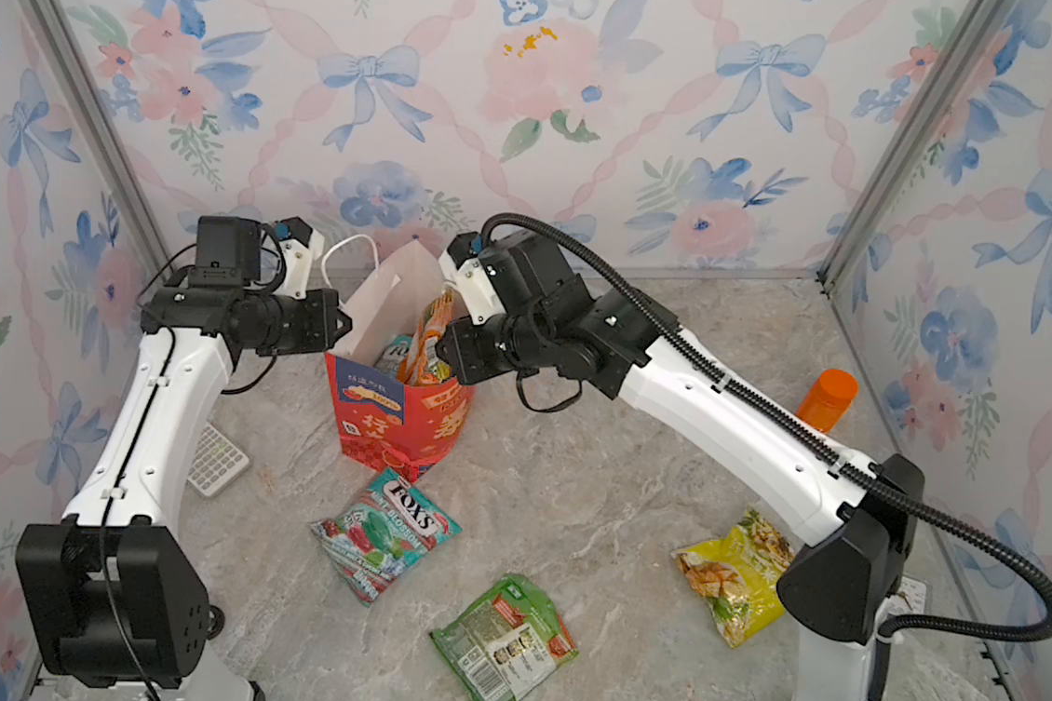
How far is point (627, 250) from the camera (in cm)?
124.0
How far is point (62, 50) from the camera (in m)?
0.913
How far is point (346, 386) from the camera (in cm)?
82.8
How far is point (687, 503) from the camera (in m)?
0.958
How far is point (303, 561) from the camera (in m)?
0.903
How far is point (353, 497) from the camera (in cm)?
95.9
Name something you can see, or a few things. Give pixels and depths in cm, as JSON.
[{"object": "white scientific calculator", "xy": [217, 459], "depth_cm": 98.2}]
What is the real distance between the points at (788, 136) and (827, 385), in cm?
38.9
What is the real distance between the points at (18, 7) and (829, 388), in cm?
116.3
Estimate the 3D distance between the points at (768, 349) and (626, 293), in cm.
70.3
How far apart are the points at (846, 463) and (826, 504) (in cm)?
3.6
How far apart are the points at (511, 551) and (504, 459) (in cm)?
13.9
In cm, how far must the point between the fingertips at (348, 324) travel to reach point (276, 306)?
14.2
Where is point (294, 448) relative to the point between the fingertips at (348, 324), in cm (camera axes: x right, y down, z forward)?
-10.6, 17.5, 17.1
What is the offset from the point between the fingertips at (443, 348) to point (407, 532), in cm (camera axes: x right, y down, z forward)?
-5.0, 24.0, 11.9
